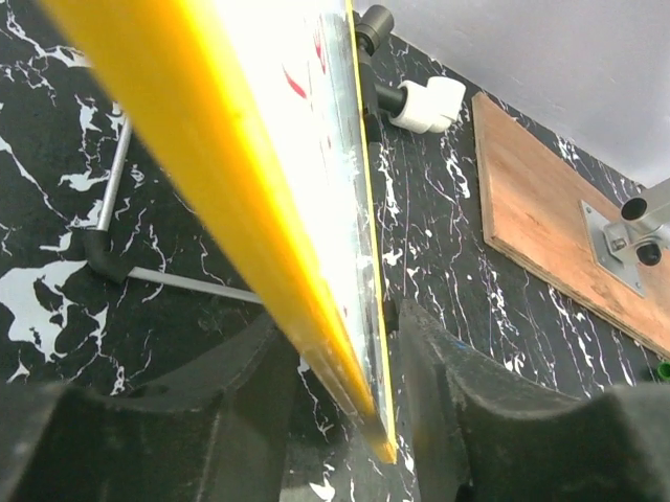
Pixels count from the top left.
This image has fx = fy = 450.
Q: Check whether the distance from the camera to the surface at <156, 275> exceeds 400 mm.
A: No.
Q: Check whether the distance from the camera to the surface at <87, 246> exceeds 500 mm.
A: No.
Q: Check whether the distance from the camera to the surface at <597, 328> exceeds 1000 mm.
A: No.
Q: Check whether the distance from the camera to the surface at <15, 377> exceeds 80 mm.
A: Yes.
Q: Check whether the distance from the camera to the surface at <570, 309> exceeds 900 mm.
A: No.
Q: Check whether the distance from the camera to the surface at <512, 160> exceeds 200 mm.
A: Yes.
